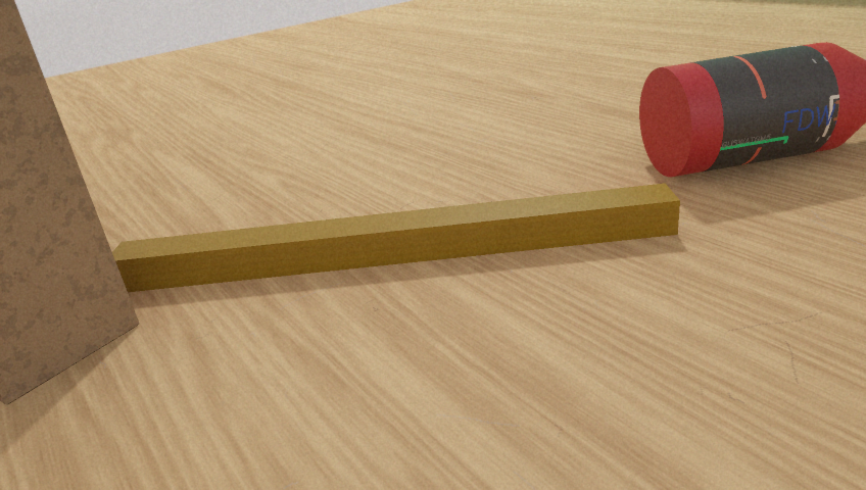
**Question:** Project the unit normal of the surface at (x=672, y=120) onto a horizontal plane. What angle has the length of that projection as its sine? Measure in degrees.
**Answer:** 90

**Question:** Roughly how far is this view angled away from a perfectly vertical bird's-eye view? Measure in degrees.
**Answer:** 62

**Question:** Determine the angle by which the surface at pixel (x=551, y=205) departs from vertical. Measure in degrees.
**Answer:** 90

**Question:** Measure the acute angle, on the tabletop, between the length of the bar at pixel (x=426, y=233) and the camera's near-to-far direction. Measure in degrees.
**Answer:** 88

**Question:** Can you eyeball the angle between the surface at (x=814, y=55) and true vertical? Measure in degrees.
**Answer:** 69

